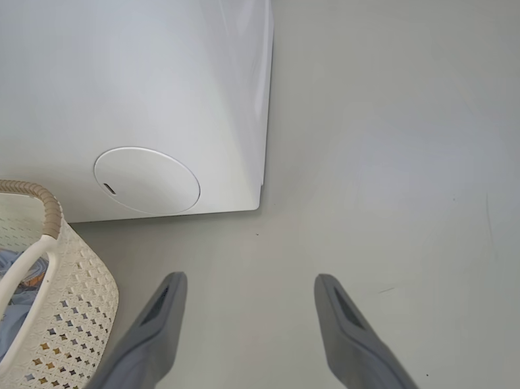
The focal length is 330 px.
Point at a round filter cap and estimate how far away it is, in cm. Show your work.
Location: (147, 181)
Opposite edges: (96, 160), (196, 202)
Size in the image = √((196 - 96)² + (202 - 160)²) = 108 px
Actual size ≈ 10.1 cm
Depth = focal length · actual size / size in the image = 330 · 10.1 / 108 = 30.9 cm
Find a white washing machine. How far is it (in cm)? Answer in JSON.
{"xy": [82, 92], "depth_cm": 23.4}
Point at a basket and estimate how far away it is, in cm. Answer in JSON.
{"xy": [82, 303], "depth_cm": 28.4}
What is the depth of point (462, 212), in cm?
32.3
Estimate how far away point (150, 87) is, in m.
0.225
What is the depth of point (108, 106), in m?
0.244
